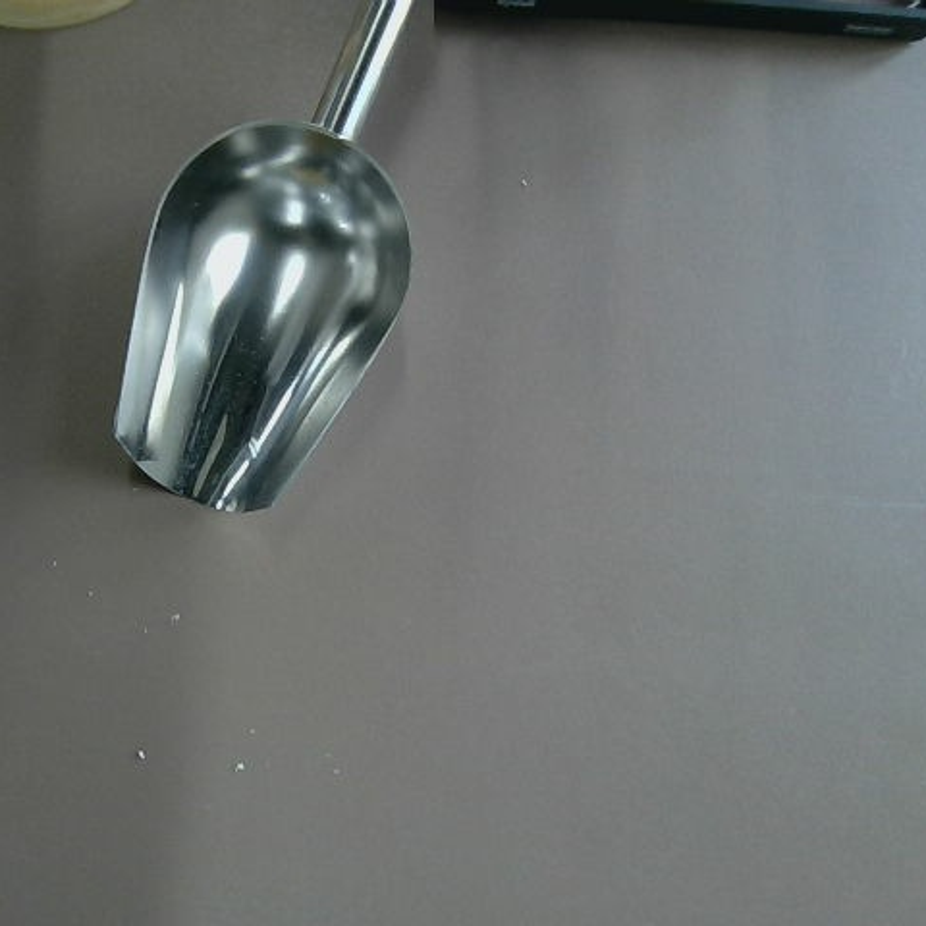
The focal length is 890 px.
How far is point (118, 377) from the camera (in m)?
0.364
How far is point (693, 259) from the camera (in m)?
0.370
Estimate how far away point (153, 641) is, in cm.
35.7
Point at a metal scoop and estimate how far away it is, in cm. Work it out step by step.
Location: (280, 245)
Opposite edges: (156, 221), (408, 275)
Size in the image = sqrt((408 - 156)^2 + (275 - 221)^2) = 258 px
Physical size: about 9.5 cm
Depth = focal length * physical size / size in the image = 890 * 9.5 / 258 = 32.8 cm
